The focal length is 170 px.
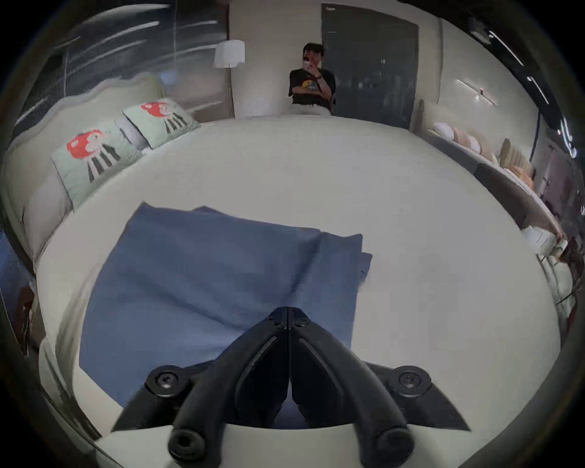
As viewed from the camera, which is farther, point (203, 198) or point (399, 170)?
point (399, 170)

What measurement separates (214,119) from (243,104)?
59.0 centimetres

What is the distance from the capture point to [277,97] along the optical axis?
197.9cm

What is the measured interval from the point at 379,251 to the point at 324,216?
0.233 feet

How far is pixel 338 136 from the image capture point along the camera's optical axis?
1.590 feet

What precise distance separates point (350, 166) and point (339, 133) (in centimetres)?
32.3

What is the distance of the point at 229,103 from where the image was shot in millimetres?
1968

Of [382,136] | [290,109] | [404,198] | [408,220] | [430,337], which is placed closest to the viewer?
[430,337]

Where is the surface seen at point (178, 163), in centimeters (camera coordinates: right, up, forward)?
(-30.3, 18.8, 36.9)

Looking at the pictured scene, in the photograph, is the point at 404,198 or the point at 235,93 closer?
the point at 404,198

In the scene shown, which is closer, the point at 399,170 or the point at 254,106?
the point at 399,170

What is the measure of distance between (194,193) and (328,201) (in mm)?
206

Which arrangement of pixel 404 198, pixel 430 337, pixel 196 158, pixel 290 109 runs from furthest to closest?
pixel 290 109
pixel 196 158
pixel 404 198
pixel 430 337

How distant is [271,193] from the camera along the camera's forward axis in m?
0.227

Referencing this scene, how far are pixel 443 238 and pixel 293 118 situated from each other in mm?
953

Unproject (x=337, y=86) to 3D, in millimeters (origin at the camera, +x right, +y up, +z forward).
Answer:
(640, 2103, 1813)

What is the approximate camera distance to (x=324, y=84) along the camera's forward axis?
3.686 ft

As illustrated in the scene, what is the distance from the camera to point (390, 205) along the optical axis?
20.9 cm

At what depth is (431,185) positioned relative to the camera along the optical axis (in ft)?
0.878

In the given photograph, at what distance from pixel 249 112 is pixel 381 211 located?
2.790m

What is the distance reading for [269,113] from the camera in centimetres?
216.5

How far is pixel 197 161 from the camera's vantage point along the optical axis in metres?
0.355

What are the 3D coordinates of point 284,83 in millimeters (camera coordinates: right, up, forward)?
(-110, 2122, 1816)
